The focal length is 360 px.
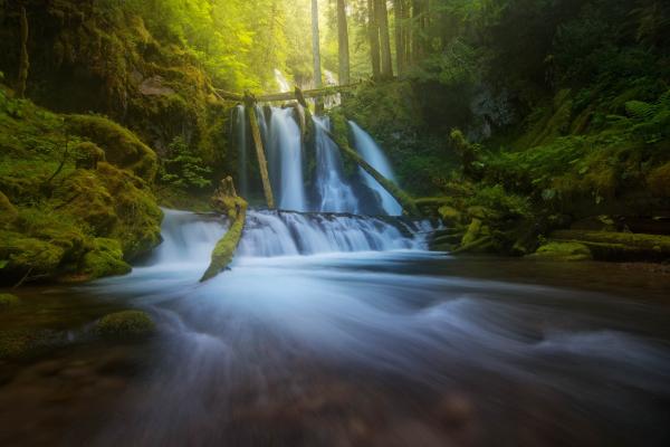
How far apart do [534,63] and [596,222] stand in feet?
27.8

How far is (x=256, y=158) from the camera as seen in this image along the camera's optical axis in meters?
14.4

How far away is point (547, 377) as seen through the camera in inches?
79.4

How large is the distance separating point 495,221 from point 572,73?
6.32 meters

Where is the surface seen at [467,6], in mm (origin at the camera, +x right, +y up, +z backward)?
(4470, 7336, -12156)

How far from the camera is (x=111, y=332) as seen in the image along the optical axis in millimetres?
2766

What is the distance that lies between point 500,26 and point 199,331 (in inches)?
563

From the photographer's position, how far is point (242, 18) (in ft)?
66.2

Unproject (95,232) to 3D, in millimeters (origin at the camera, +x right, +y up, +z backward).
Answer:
(-3879, -154, -5828)

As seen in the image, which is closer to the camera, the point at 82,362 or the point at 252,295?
the point at 82,362

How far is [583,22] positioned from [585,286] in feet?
33.4

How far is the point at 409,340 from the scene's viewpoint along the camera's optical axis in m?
2.80

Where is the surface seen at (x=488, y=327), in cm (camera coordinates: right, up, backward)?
(130, -88, -305)

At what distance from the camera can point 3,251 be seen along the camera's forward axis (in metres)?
4.25

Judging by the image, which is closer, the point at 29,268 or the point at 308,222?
the point at 29,268

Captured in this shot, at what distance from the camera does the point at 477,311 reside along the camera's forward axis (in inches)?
138

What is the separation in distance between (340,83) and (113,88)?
1269cm

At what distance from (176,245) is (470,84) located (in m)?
12.3

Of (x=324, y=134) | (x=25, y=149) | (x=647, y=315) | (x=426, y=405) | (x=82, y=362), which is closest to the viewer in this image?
(x=426, y=405)

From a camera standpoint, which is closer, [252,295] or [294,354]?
[294,354]

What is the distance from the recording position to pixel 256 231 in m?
8.83

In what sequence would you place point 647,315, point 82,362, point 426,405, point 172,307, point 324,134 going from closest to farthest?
point 426,405
point 82,362
point 647,315
point 172,307
point 324,134

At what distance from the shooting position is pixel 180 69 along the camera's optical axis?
1263cm
